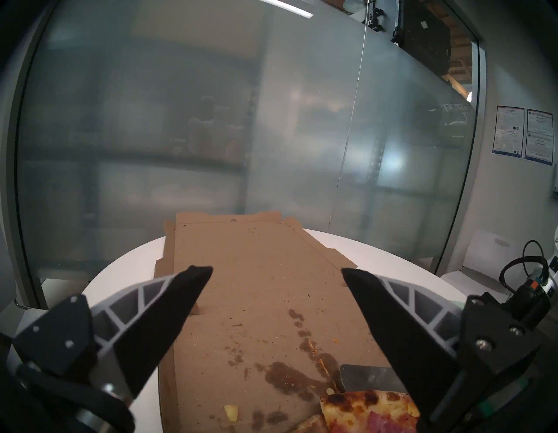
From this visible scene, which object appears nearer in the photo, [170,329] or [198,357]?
[170,329]

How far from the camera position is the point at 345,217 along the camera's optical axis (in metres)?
1.119

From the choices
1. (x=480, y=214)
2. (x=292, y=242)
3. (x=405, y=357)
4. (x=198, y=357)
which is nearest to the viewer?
(x=405, y=357)

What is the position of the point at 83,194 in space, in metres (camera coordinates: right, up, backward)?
(-0.702, 0.077, -0.665)

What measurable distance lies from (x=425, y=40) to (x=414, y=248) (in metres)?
1.387

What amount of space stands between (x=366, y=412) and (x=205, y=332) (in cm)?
23.5

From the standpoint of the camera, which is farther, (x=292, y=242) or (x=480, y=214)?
(x=480, y=214)

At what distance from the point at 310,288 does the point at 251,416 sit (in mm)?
292

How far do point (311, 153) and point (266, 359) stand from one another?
0.845 meters

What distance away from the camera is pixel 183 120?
0.733m

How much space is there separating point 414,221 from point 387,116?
2.401 feet

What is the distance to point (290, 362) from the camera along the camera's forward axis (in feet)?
0.895

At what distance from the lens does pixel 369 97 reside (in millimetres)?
960

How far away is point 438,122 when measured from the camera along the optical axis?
1193 mm

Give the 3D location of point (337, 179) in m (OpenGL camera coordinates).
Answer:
(0.295, 0.177, -1.032)

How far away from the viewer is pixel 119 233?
75.9 cm

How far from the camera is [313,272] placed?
0.529 metres

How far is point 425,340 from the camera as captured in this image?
0.055 metres

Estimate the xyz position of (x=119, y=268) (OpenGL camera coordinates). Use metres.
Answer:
(-0.336, -0.113, -0.412)

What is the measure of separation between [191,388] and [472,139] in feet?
7.267

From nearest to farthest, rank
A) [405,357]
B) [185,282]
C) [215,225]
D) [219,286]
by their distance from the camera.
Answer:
[405,357]
[185,282]
[219,286]
[215,225]

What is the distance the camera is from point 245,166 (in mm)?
869

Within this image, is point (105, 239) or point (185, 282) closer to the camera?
point (185, 282)
